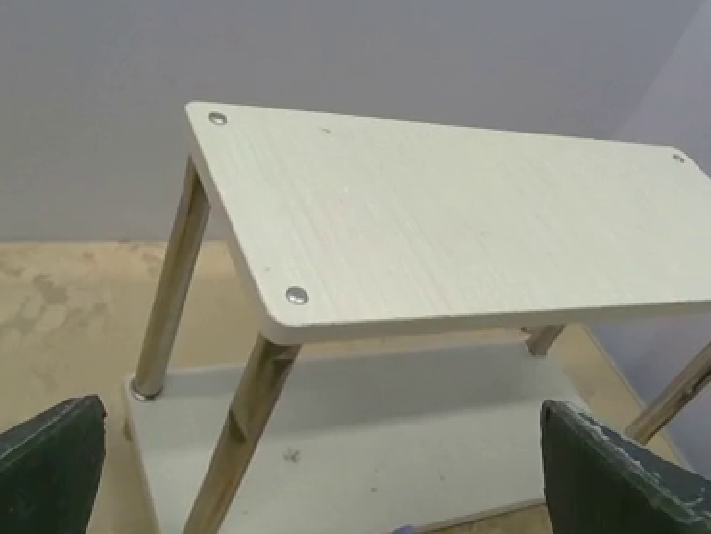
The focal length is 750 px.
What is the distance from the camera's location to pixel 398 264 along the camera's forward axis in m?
0.440

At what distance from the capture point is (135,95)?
29.70 inches

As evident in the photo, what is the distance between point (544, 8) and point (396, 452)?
0.531 m

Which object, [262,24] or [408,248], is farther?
[262,24]

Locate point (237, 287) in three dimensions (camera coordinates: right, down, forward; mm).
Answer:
(-140, 24, 887)

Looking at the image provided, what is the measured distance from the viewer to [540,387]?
84.1 cm

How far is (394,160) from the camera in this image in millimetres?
526

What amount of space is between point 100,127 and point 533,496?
0.568 meters

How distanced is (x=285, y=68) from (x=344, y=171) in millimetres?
343

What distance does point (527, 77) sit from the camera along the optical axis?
0.938 metres

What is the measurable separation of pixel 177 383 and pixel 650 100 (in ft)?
2.476

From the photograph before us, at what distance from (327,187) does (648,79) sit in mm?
723

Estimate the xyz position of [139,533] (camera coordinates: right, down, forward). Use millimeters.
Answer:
(-184, 226, 628)

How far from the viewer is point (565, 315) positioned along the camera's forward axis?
0.473m

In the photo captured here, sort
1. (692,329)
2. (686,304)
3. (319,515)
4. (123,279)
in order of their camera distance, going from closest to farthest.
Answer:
(686,304), (319,515), (123,279), (692,329)

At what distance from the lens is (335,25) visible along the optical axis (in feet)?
2.563

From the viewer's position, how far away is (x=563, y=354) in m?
1.016

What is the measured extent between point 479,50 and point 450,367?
0.369m

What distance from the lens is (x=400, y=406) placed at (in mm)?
748

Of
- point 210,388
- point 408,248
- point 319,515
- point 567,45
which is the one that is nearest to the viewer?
point 408,248

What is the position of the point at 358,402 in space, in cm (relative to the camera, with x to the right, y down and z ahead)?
(0.3, 13.3, 73.2)

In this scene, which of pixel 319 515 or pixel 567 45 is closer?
pixel 319 515

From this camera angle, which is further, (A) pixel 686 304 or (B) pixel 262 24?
(B) pixel 262 24
